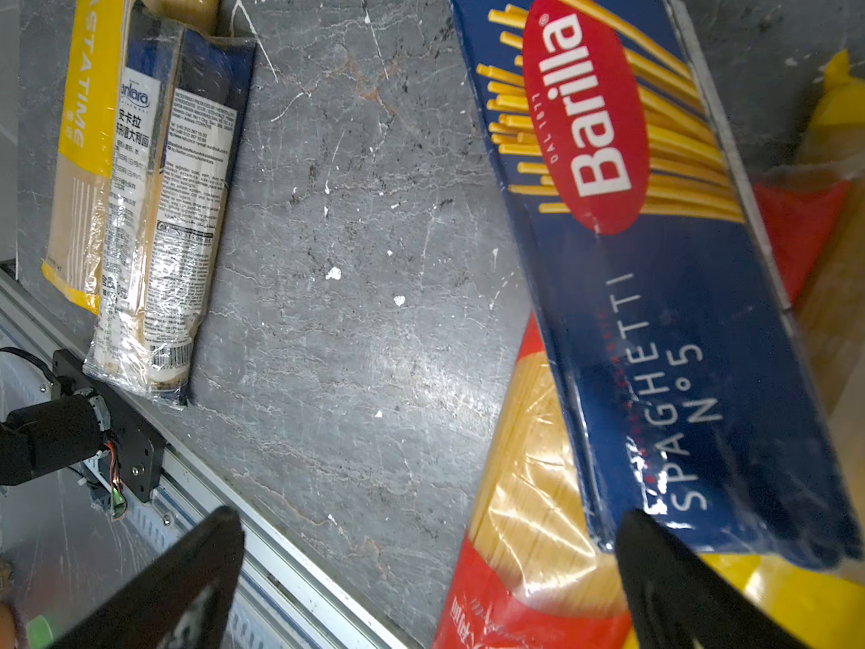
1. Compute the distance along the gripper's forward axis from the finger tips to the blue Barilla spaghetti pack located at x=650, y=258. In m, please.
around 0.052 m
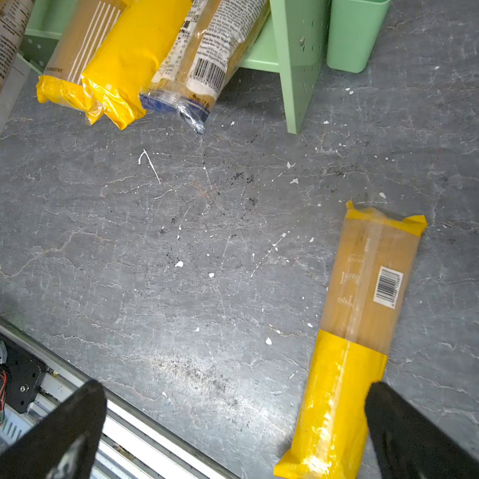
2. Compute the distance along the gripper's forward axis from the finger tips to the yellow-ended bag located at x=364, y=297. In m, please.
around 0.172 m
